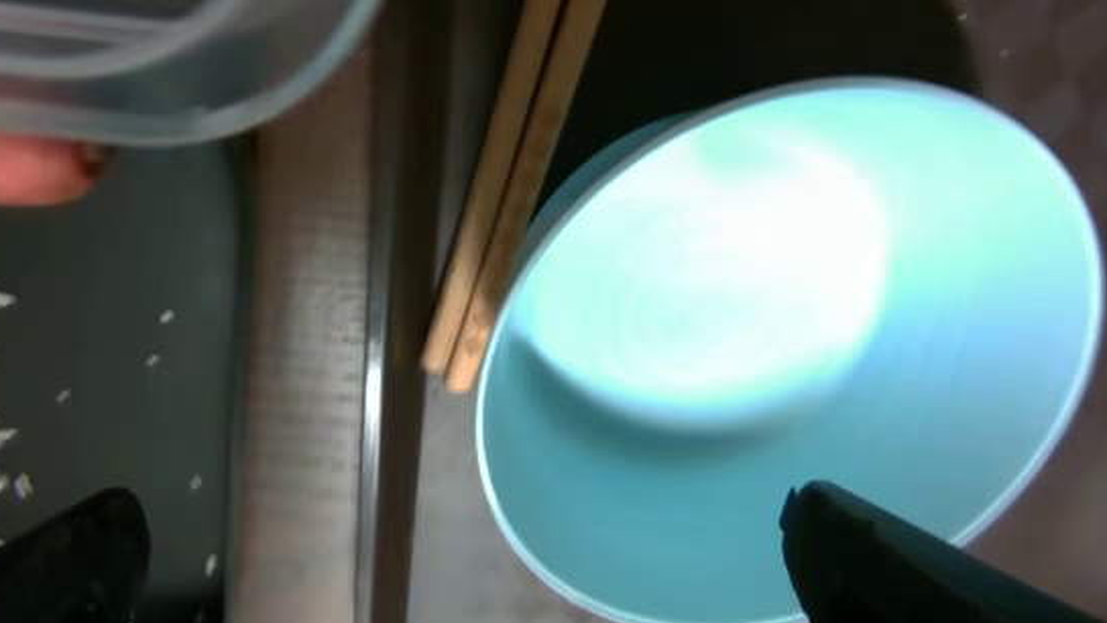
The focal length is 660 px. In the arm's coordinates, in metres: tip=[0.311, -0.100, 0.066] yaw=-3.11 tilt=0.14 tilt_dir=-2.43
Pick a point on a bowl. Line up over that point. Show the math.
Bowl: pixel (802, 308)
Going straight down, the gripper lands at: (432, 323)
Error right in the image ~ 0.095 m
Error up in the image ~ 0.000 m
Image right, in the arm's axes = (cos(yaw), sin(yaw)) = (cos(-3.11), sin(-3.11)) = (-1.000, -0.032)
Image up, in the arm's axes = (-sin(yaw), cos(yaw)) = (0.032, -1.000)
Move = error right * image right + error up * image up = 0.095 * (-1.000, -0.032) + 0.000 * (0.032, -1.000) = (-0.095, -0.003) m
Target = tip + move = (0.311, -0.100) + (-0.095, -0.003) = (0.216, -0.103) m
Length of the move = sqrt((-0.095)**2 + (-0.003)**2) = 0.095 m
Lined up before the move (within 0.02 m)? 0.095 >= 0.02, so no
